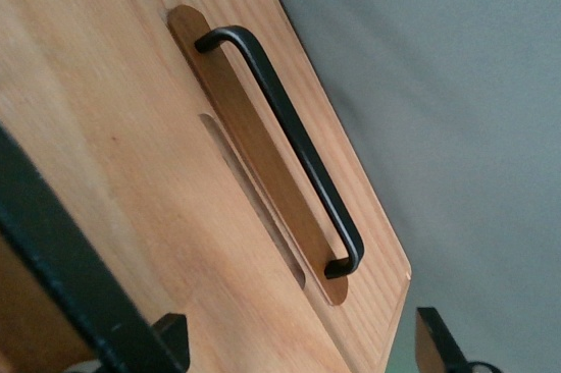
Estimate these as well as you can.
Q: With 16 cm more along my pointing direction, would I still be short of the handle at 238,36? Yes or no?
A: No.
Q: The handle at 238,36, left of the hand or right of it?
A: left
